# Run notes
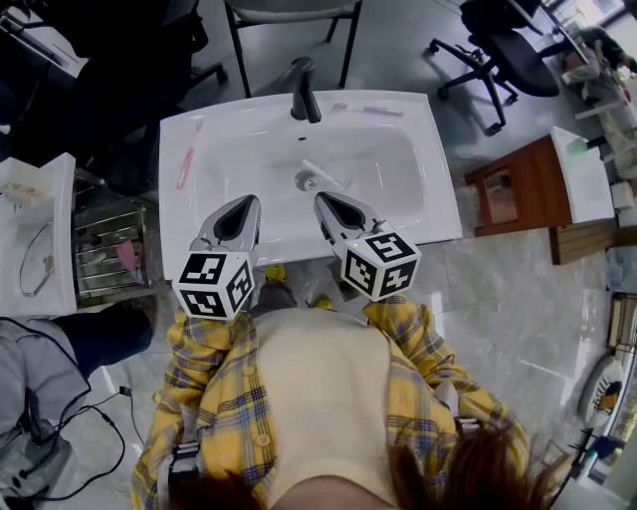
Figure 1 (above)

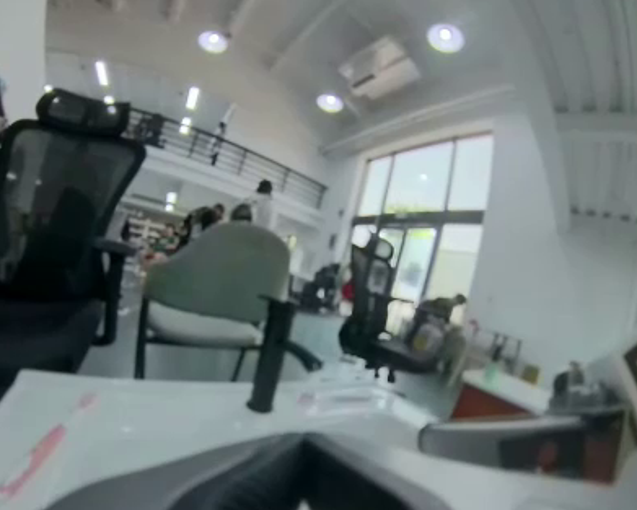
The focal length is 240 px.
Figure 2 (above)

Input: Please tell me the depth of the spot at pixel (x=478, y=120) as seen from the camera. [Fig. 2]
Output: 14 feet.
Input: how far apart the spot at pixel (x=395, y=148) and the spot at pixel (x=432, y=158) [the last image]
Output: 3 feet.
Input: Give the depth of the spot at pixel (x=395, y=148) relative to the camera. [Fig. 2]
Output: 19 feet.
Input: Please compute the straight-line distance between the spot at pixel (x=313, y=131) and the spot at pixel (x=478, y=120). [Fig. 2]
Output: 13 feet.
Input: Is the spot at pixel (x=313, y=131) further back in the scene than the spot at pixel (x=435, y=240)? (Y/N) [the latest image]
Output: Y.
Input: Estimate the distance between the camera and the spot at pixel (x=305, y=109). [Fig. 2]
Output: 21 feet.
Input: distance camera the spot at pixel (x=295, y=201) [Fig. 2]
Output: 21 feet.
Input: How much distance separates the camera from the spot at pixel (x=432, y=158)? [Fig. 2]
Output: 17 feet.
